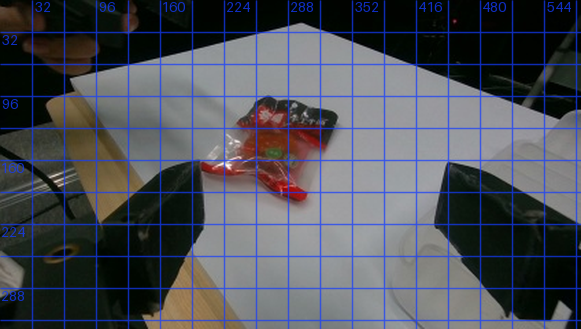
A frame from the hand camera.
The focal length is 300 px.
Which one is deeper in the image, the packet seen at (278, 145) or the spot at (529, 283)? The packet seen at (278, 145).
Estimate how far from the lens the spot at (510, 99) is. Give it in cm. 172.1 centimetres.
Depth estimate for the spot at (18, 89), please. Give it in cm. 113.6 centimetres.
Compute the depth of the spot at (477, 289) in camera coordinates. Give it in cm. 14.5 centimetres.
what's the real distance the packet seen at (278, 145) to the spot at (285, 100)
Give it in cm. 10.0 centimetres.
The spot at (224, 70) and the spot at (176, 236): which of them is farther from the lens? The spot at (224, 70).
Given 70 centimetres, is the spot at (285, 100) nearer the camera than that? Yes.
